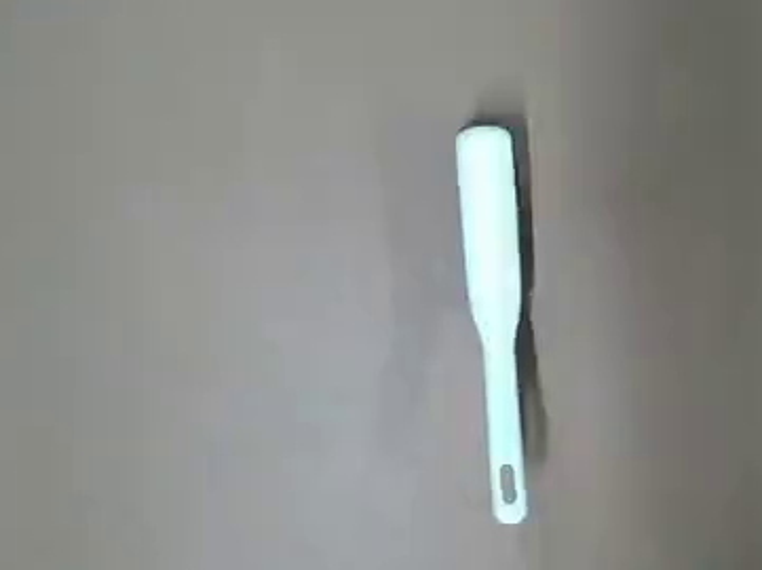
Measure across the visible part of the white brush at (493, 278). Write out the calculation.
Real span: about 27.6 cm
Edge pixels: (482, 125), (513, 523)
Apparent span = sqrt((513 - 482)^2 + (523 - 125)^2) = 399 px
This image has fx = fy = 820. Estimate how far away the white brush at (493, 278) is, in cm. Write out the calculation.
Depth = focal length * real span / apparent span = 820 * 27.6 / 399 = 56.7 cm
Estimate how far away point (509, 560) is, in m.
0.665
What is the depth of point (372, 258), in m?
0.625
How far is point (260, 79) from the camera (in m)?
0.603
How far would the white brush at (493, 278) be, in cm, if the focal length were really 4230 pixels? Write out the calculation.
Depth = focal length * real span / apparent span = 4230 * 27.6 / 399 = 292.6 cm
